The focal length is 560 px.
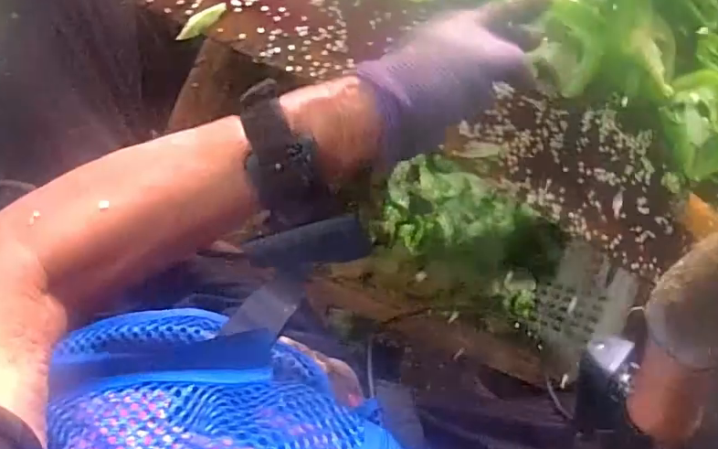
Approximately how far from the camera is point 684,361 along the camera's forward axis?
0.250m

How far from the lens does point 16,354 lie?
202 mm

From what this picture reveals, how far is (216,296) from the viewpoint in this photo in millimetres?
400

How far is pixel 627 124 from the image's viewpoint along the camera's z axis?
46.8 centimetres

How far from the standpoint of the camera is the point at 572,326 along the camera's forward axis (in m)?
0.654

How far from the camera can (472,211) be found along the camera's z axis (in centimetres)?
76.4

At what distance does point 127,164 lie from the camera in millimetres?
265

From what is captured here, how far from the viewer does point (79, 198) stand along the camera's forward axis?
0.255 m

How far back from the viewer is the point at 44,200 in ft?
0.830
